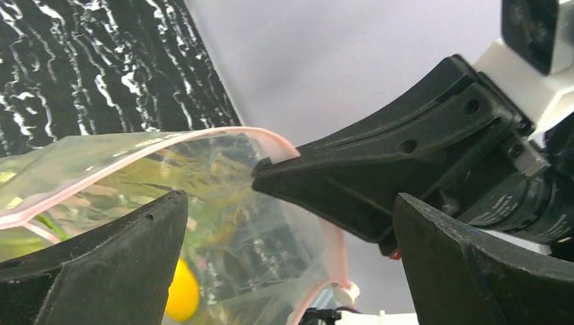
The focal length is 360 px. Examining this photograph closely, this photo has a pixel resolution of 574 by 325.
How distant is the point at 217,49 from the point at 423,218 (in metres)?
0.786

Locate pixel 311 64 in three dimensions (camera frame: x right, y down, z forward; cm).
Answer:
(5.1, -20.0, 73.0)

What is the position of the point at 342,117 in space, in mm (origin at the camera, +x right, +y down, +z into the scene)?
(113, -90, 720)

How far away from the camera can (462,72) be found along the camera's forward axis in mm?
180

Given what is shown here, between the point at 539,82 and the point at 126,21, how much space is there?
640mm

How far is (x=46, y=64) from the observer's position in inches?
18.64

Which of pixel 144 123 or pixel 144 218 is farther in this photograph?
pixel 144 123

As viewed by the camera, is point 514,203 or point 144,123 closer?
point 514,203

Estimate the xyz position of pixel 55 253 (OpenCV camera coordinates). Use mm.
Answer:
(-54, 21, 84)

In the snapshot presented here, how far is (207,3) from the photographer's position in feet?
2.727

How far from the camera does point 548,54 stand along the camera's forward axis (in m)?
0.151

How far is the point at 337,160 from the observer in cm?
17.9

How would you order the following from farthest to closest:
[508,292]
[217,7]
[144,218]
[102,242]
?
[217,7] > [144,218] > [102,242] > [508,292]

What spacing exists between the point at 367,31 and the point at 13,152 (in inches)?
22.67

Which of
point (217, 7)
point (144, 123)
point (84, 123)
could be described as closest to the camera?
point (84, 123)

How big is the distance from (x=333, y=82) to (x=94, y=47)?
1.386ft

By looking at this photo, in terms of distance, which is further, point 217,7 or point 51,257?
point 217,7

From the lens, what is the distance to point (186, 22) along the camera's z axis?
75.9 centimetres

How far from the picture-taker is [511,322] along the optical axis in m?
0.069

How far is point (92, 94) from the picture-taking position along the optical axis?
510 millimetres

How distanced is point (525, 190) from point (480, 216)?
0.030 meters

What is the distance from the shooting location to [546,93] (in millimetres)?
160
